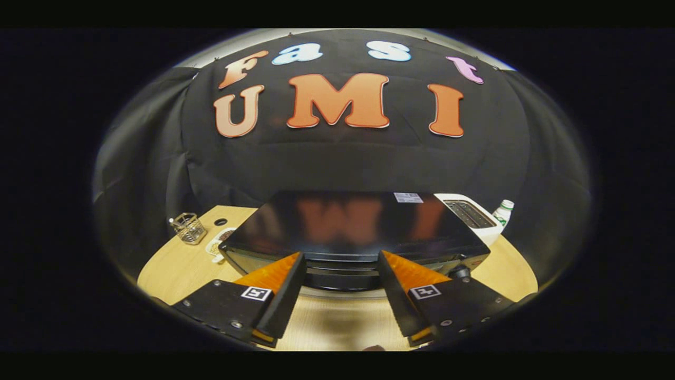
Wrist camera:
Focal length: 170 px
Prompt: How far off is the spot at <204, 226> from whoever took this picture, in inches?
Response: 20.7 inches

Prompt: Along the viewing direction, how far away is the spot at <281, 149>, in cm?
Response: 57.6 centimetres

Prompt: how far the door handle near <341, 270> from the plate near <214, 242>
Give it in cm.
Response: 50.8 centimetres

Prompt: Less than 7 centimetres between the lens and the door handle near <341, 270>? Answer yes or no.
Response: No

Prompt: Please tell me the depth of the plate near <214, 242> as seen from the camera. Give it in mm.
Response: 437 millimetres

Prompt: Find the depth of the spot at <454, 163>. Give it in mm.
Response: 526 millimetres

